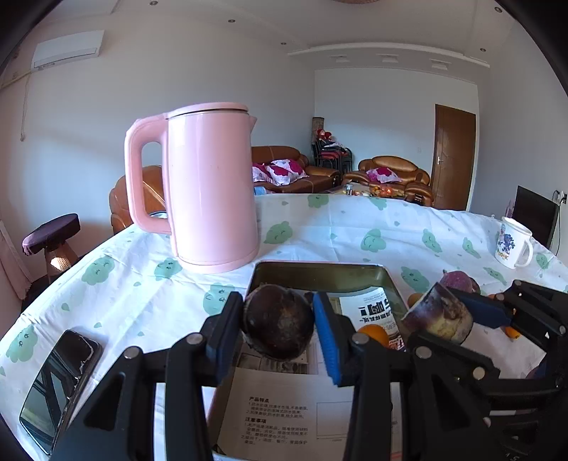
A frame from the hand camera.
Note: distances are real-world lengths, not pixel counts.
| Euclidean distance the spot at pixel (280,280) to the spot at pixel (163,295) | 151 mm |
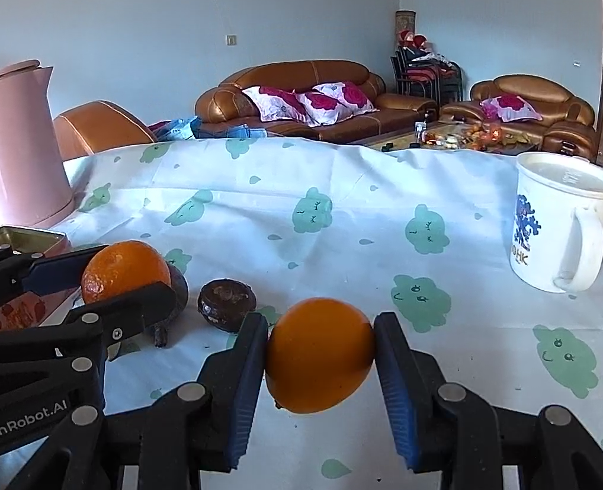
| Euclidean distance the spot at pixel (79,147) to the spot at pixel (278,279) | 1336 mm |
